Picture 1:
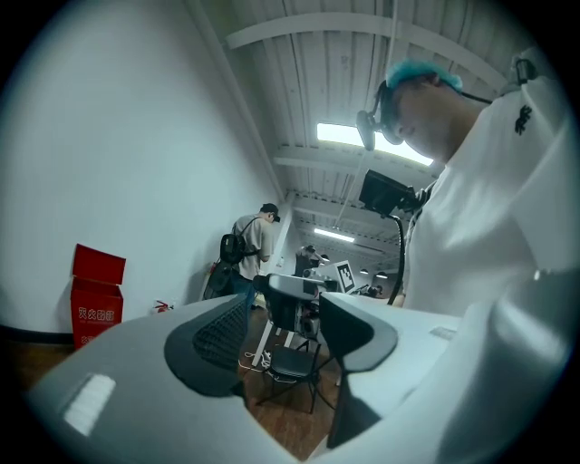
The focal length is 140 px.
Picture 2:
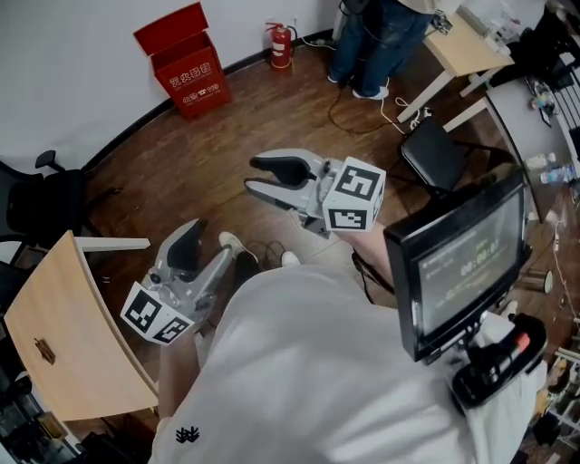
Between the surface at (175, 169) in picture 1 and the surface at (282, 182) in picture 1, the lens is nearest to the surface at (175, 169) in picture 1.
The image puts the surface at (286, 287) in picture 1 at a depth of 180 millimeters.
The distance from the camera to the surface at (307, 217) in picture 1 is 3083 millimeters.
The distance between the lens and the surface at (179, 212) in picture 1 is 781 millimeters.
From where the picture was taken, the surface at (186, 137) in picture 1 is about 670 millimeters away.
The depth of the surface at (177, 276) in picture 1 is 815 millimeters.
